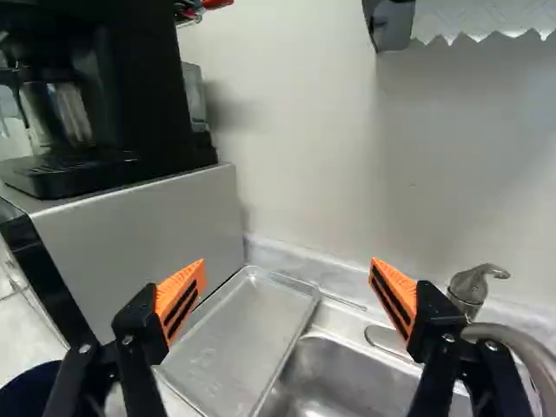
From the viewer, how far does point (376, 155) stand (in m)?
0.412

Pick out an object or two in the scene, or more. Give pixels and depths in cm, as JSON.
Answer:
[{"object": "tray", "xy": [239, 339], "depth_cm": 43.7}]

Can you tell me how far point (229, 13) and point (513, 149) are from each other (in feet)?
1.947

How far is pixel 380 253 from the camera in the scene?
0.484m

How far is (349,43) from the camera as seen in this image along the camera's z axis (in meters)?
0.363

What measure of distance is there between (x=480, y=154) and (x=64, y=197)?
62.2 centimetres

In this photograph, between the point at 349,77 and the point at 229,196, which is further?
the point at 229,196

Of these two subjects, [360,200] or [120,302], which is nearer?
[120,302]

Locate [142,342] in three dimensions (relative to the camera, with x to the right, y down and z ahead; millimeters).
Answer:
(-73, 63, 105)

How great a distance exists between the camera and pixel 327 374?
462 mm

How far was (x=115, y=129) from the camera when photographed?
0.311 m

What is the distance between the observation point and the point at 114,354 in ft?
0.332

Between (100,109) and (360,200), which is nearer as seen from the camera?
(100,109)

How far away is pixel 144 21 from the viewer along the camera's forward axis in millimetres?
300

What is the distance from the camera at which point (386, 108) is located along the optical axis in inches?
14.79

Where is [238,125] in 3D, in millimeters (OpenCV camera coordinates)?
(-122, -236, 526)

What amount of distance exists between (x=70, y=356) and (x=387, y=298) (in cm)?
18.4

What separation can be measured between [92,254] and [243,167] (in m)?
0.375
